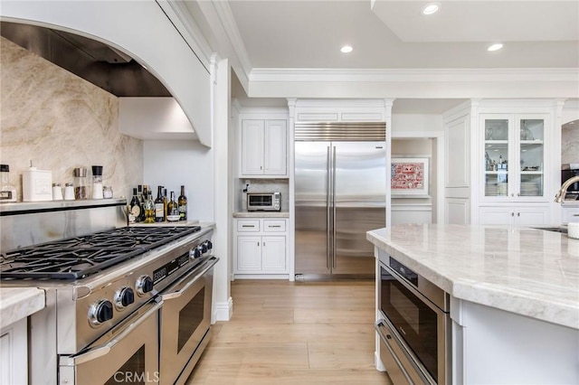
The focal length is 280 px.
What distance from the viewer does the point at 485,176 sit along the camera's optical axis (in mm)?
3797

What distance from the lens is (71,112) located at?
1641 mm

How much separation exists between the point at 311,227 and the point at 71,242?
270 centimetres

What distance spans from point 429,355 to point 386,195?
2783 millimetres

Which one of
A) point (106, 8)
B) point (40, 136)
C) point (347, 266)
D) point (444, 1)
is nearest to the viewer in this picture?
point (106, 8)

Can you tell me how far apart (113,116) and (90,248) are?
48.0 inches

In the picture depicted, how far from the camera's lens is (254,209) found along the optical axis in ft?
13.1

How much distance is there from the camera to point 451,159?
4.22 metres

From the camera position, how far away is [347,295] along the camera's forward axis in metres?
3.14

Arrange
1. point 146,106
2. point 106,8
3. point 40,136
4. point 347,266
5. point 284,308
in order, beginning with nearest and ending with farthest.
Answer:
point 106,8, point 40,136, point 146,106, point 284,308, point 347,266

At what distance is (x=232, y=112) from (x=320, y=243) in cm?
211

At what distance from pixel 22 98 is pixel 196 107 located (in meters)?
1.03

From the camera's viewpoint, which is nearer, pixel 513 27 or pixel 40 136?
pixel 40 136

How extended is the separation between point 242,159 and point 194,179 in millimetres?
1597

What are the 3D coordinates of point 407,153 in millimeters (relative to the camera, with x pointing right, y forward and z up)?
(2042, 4867, 681)

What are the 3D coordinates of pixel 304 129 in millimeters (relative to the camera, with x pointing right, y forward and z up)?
(197, 3709, 829)

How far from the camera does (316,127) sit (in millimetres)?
3705

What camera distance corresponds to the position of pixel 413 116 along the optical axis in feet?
14.5

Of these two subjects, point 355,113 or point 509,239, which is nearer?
point 509,239

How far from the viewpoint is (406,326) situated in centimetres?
133

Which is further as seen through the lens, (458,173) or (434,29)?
(458,173)

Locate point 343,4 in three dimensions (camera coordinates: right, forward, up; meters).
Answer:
(0.45, 2.36, 1.58)

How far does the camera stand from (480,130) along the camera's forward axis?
378 centimetres
